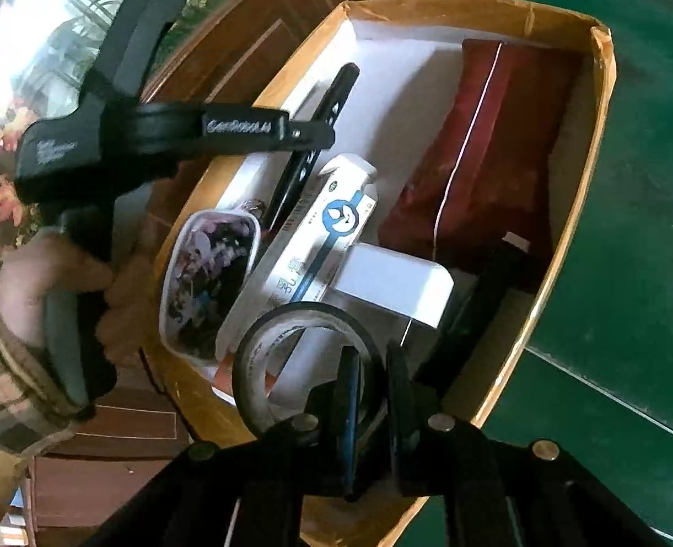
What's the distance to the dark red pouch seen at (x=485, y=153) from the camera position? 14.3 cm
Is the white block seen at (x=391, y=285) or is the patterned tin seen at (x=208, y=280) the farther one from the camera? the patterned tin
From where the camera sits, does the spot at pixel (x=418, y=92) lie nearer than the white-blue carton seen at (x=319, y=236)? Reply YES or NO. NO
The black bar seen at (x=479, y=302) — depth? 12.2 cm
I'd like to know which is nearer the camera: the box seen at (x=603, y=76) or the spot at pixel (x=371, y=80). the box seen at (x=603, y=76)
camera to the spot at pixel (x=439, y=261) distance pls 15.6 cm
